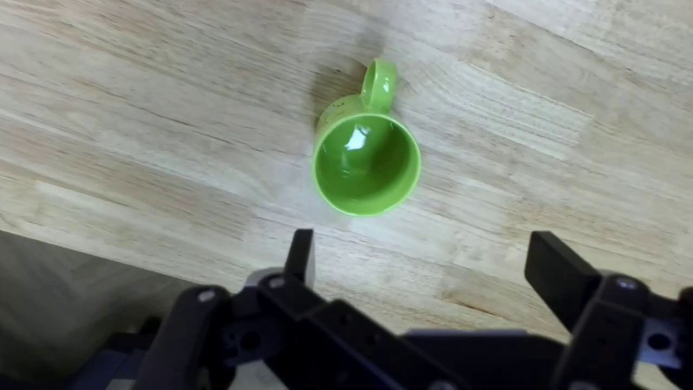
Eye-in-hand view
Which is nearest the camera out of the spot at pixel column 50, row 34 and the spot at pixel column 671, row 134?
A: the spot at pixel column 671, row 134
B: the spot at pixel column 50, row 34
B
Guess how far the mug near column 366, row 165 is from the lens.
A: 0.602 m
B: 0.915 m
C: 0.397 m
C
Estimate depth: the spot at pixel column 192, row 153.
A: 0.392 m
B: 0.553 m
A
